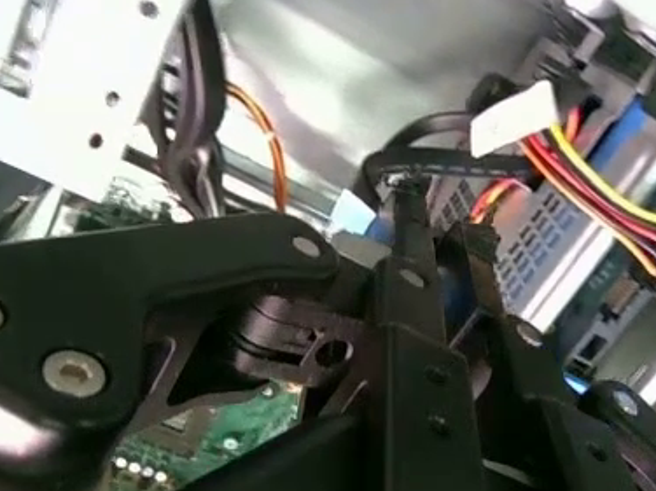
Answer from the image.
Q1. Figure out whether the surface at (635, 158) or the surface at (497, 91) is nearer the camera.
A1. The surface at (635, 158).

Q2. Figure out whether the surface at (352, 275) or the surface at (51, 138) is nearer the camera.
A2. The surface at (352, 275).

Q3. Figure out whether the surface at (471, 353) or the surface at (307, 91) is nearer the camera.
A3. The surface at (471, 353).

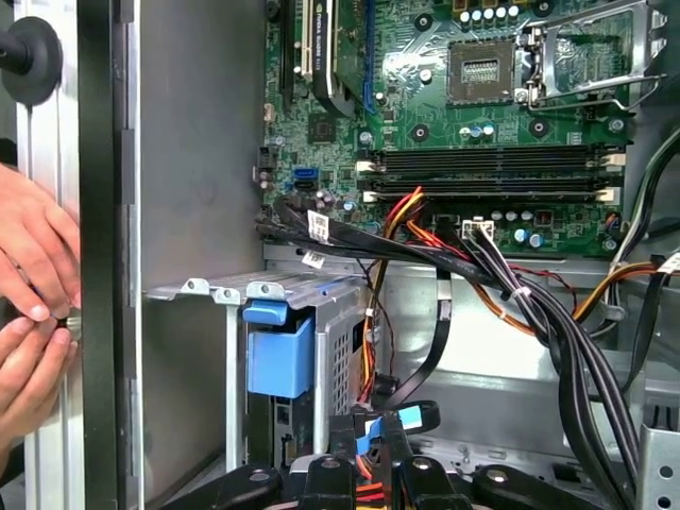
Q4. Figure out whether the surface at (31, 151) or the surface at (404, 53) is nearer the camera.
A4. The surface at (404, 53).

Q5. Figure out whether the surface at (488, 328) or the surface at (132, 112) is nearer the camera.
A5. The surface at (132, 112).

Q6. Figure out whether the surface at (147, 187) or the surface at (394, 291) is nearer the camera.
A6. The surface at (147, 187).

